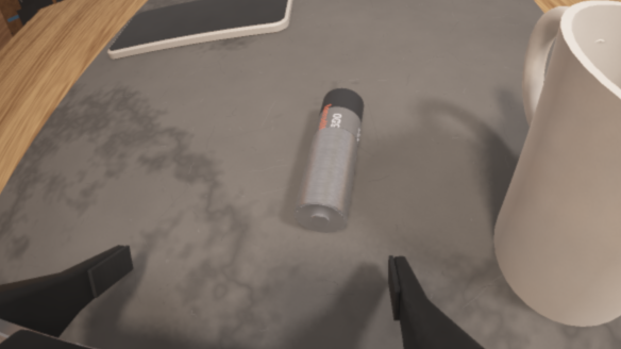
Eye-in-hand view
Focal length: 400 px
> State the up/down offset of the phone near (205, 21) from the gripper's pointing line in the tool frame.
up by 12.5 cm
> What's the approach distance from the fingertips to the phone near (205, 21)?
16.9 cm
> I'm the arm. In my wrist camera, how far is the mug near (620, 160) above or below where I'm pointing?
up by 4.6 cm
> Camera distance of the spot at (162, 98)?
22.9 cm
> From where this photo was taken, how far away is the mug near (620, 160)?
7.6 cm
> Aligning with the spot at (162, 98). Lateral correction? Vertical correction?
left by 8.8 cm, up by 6.3 cm
